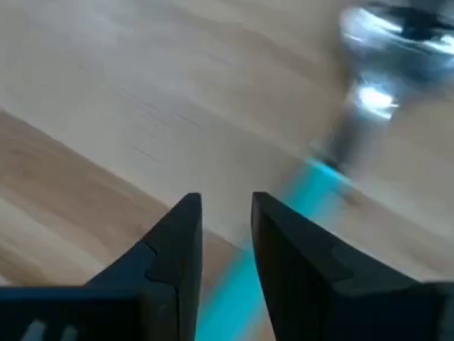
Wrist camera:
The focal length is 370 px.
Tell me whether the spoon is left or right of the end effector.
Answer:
Right
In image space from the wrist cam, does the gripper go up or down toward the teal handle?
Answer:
Down
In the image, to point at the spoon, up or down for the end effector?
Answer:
Up
